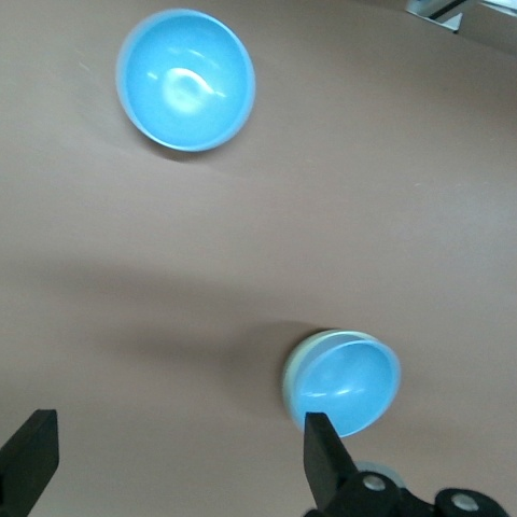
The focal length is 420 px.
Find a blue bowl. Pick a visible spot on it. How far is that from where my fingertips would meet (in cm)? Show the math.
Where the fingertips would meet: at (182, 420), depth ≈ 16.4 cm
Blue bowl: at (185, 69), depth ≈ 45.7 cm
Forward = object depth − fingertip depth = 45.7 − 16.4 = 29.3 cm
Right of the fingertips ≈ -1.5 cm
Down from the fingertips ≈ -27.5 cm
Total distance = √(forward² + right² + down²) = √(29.3² + (-1.5)² + (-27.5)²) = 40.2 cm
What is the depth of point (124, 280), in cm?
49.1
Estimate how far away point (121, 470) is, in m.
0.529
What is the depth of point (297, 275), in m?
0.522
